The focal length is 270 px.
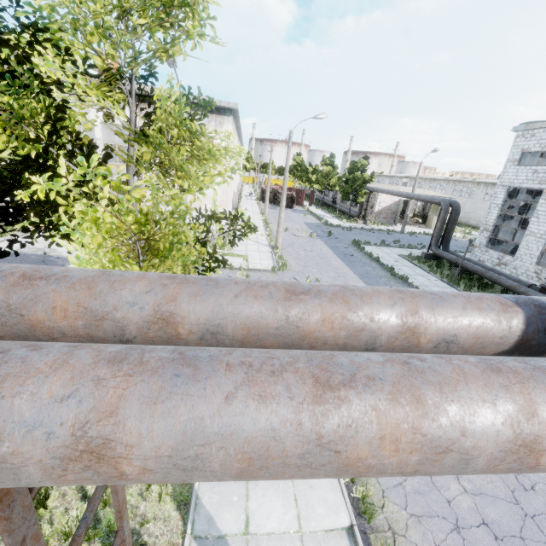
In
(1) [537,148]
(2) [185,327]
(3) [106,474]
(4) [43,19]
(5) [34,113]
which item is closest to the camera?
(3) [106,474]

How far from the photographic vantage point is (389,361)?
1406 millimetres

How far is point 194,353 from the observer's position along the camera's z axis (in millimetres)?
1309

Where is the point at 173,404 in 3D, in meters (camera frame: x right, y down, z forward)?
(-0.40, 0.53, 1.10)

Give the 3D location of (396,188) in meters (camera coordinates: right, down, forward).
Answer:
(19.09, -13.15, 42.28)

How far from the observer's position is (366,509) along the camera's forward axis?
5.39 meters

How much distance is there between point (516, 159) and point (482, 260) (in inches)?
327

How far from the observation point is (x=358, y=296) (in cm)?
219

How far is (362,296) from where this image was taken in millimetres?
2191

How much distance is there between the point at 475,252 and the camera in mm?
24719

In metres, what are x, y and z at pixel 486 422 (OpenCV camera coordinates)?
(0.97, 0.68, 1.24)

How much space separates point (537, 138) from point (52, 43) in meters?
28.6

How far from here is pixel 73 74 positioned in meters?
4.29

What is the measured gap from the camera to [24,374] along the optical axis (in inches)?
43.0

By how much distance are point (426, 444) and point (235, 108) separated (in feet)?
72.6

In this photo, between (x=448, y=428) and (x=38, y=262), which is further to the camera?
(x=38, y=262)

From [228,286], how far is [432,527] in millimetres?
6891

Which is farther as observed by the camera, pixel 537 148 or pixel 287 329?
pixel 537 148

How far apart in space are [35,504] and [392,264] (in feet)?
75.3

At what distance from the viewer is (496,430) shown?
1.24 meters

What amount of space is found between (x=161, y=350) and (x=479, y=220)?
61.9 meters

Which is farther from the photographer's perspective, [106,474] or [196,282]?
[196,282]

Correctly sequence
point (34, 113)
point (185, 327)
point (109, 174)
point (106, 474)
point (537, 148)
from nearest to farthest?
point (106, 474) < point (185, 327) < point (109, 174) < point (34, 113) < point (537, 148)
